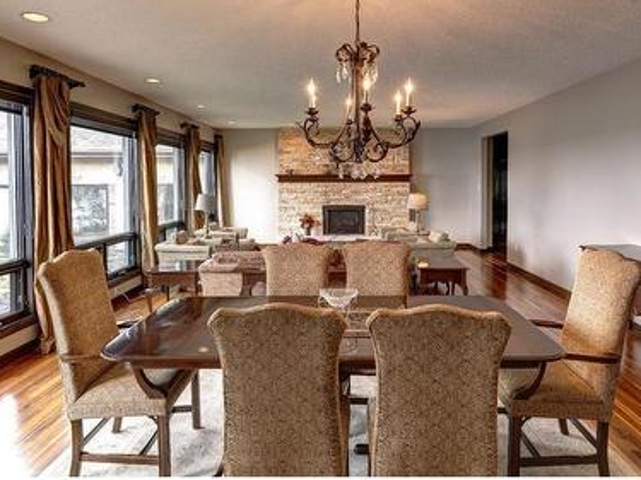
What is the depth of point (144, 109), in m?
5.922
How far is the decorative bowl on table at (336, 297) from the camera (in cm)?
231.4
